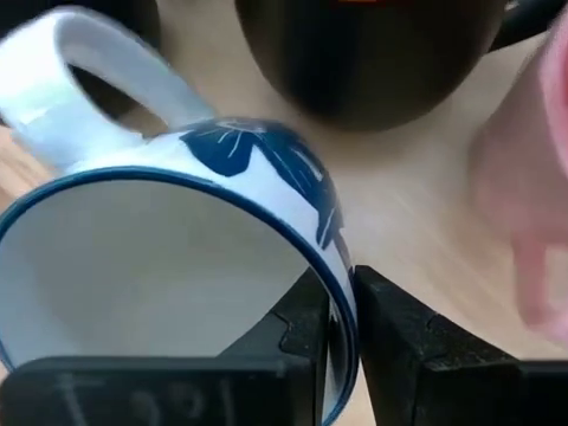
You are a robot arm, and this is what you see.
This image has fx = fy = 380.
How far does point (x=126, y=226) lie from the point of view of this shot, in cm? approximately 11.2 centimetres
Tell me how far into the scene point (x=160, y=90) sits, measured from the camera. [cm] approximately 12.8 centimetres
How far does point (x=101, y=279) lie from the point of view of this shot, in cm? approximately 11.9 centimetres
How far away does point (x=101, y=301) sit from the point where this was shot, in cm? approximately 12.1 centimetres
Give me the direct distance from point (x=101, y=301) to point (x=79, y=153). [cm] approximately 5.3 centimetres
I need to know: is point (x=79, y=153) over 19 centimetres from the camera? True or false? false
